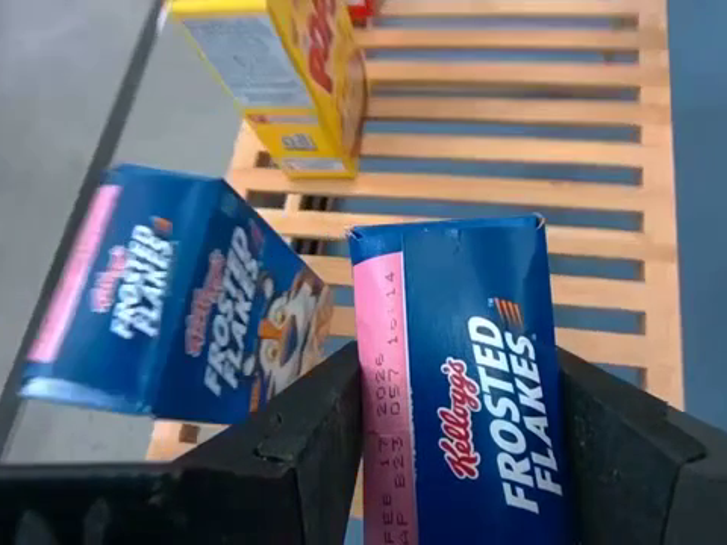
Input: With an aperture of 10 centimetres, is the gripper too narrow for the blue cereal box seen at (185, 324)? Yes or no?
Output: no
Input: Say right or left: which way should the blue cereal box seen at (185, 324) move to be centred horizontally in this photo?
Output: right
